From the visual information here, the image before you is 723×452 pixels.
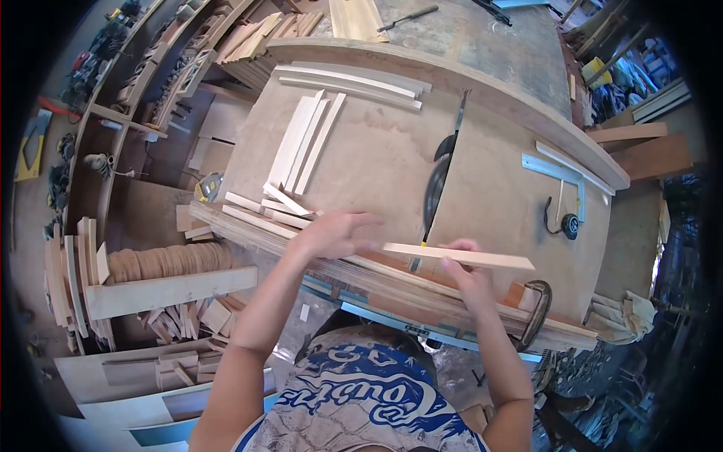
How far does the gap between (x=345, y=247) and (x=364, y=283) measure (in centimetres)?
10.2

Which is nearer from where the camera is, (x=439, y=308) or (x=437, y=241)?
(x=439, y=308)

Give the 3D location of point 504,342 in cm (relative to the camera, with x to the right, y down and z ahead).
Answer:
(23.5, 17.6, 30.4)

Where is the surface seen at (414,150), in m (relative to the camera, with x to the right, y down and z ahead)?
(0.121, -0.206, 0.518)

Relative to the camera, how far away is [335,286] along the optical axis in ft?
1.804

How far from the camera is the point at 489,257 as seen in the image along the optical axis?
0.330 m

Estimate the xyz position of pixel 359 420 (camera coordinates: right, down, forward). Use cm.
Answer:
(-0.5, 23.5, 22.7)

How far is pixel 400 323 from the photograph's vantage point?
56.2 centimetres

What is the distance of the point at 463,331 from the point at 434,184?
1.241ft

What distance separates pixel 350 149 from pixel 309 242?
293 mm

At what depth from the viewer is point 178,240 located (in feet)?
4.241

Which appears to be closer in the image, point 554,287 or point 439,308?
point 439,308

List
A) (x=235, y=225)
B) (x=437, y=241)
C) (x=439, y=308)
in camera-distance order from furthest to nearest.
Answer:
(x=437, y=241)
(x=235, y=225)
(x=439, y=308)

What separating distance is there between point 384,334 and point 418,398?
33.5 cm

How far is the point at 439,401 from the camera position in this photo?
286 millimetres

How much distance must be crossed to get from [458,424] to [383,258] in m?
0.368

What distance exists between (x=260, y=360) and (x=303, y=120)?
0.550 meters

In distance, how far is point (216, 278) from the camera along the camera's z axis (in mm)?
1142

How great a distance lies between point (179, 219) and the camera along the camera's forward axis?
1.274 m

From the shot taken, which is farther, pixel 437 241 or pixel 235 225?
pixel 437 241

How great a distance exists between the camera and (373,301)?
0.462m

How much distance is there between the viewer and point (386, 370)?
36.8cm

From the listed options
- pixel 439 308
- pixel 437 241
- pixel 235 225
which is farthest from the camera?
pixel 437 241
